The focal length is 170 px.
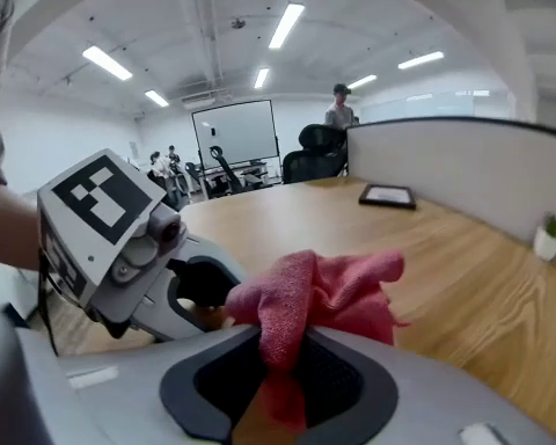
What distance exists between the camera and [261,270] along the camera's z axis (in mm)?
256

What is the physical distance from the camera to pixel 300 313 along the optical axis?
0.287 ft

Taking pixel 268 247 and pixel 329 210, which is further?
pixel 329 210

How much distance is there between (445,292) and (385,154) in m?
0.611

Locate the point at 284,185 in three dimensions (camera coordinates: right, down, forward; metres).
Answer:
(0.028, -0.167, 0.791)

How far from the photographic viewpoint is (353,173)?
0.830 m

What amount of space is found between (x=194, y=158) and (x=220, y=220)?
5.243 meters

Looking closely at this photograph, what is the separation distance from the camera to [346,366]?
0.055 m

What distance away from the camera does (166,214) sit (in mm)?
123

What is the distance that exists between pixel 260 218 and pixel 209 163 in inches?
98.79

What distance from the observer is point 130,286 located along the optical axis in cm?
9.7

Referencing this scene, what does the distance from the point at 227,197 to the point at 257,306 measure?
2.294 feet

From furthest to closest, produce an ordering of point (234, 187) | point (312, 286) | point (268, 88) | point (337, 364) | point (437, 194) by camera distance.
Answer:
point (268, 88) > point (234, 187) > point (437, 194) > point (312, 286) > point (337, 364)

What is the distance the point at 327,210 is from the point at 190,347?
0.431 metres

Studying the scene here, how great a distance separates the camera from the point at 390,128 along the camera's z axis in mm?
543

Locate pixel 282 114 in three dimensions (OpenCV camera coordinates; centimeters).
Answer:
(9.6, -310.1, 464.2)

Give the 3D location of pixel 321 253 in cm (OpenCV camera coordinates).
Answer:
(7.0, 4.9, 27.4)

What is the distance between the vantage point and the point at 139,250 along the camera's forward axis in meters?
0.109

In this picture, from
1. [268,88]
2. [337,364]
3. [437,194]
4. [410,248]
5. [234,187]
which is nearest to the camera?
[337,364]

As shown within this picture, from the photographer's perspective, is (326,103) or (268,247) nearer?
(268,247)

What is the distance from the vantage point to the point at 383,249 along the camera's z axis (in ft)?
0.830

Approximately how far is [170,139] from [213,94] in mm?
1776

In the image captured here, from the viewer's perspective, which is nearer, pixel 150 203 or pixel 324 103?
pixel 150 203
